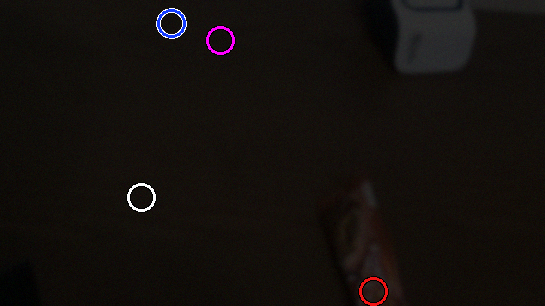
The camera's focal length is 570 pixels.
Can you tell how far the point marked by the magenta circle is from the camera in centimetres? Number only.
55.9

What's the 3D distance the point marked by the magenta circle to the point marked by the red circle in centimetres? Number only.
31.1

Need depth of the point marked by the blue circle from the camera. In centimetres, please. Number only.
56.8

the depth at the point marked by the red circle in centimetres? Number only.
34.2

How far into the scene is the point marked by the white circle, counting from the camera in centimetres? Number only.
40.6

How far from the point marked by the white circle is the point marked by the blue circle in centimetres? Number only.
22.9

